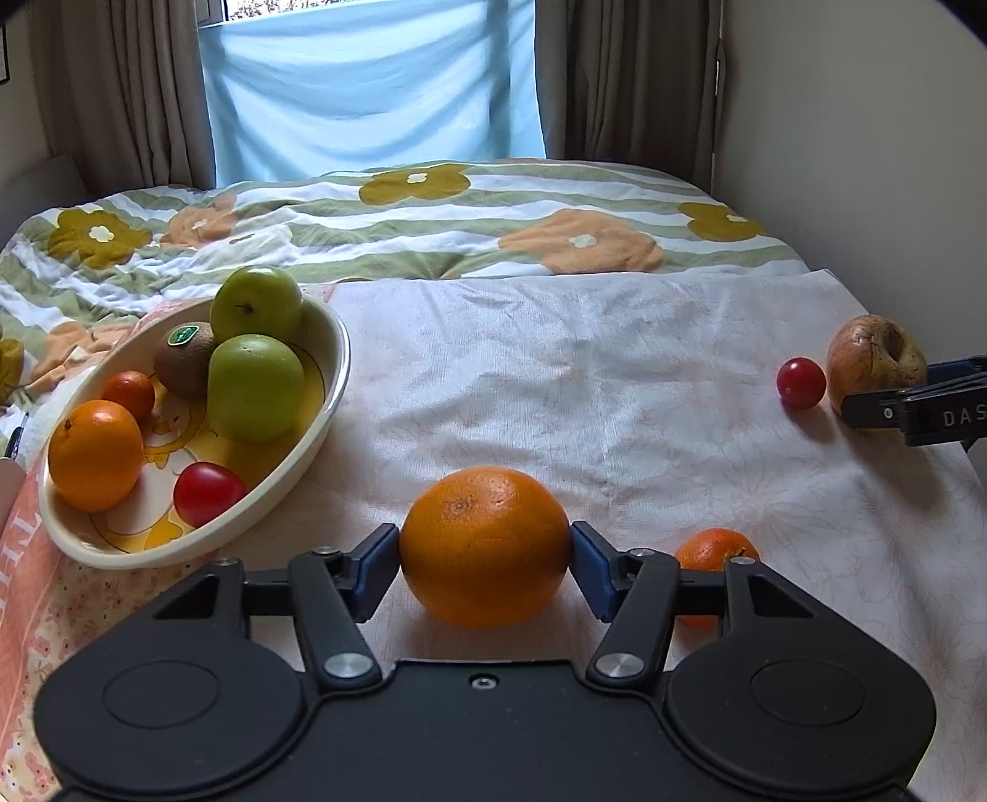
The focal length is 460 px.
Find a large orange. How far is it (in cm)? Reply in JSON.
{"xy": [484, 543], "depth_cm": 12.6}
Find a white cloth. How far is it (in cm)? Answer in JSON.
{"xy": [586, 382], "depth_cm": 24.0}
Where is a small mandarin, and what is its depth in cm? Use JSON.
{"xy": [709, 549], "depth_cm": 14.4}
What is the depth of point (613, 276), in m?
0.328
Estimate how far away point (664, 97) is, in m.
1.047
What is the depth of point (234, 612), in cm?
7.3
